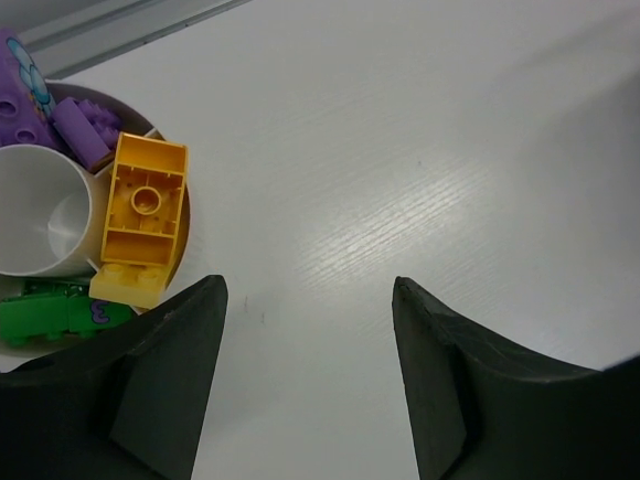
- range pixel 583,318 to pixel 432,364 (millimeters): 331
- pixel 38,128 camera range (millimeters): 201
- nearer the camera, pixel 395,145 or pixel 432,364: pixel 432,364
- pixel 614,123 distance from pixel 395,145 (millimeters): 211
